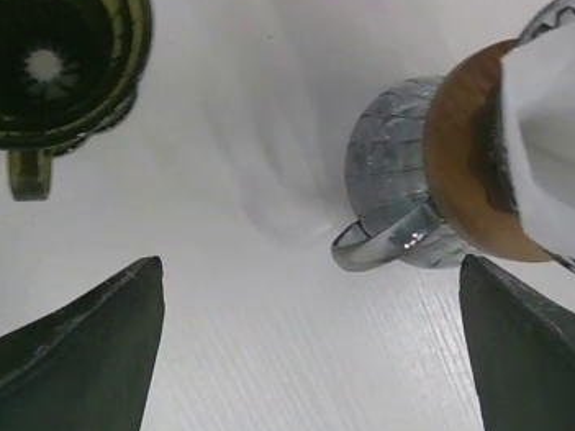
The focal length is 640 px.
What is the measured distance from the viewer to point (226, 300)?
1.150 feet

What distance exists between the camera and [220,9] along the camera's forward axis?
13.79 inches

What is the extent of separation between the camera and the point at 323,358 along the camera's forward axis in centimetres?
36.2

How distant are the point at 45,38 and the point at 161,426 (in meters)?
0.209

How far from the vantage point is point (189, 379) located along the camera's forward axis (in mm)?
346

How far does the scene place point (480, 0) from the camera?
0.386 meters

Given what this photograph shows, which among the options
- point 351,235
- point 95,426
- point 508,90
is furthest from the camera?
point 351,235

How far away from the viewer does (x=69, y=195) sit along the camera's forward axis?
33.3cm

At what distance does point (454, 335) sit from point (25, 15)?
28.9cm

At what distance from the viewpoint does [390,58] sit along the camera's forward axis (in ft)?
1.221

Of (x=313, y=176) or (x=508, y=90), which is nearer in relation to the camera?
(x=508, y=90)

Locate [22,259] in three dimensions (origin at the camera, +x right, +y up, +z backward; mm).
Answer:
(-133, -22, -328)

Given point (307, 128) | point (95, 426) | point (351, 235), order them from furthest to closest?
point (307, 128) > point (351, 235) > point (95, 426)

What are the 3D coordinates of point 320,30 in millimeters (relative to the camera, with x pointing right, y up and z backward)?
(19, 106, -363)

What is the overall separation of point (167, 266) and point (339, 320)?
10.1 centimetres

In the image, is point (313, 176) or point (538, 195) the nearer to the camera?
point (538, 195)

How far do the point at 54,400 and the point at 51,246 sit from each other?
25.5 centimetres

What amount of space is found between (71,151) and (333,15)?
0.163 meters

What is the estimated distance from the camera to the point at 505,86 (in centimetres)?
19.3

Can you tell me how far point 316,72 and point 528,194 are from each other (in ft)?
0.614

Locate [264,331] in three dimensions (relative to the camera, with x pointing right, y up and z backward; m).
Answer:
(-0.012, -0.063, -0.355)

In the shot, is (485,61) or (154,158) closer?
(485,61)

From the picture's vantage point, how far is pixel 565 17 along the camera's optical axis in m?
0.202
